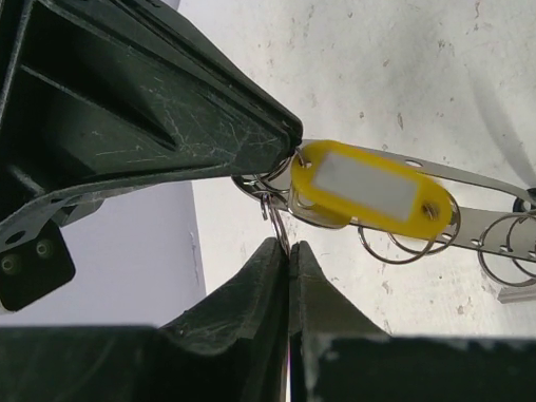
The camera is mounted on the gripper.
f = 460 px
- Which way to the yellow tag at x=351, y=183 from the tool tip, left or right?
A. left B. right
- B
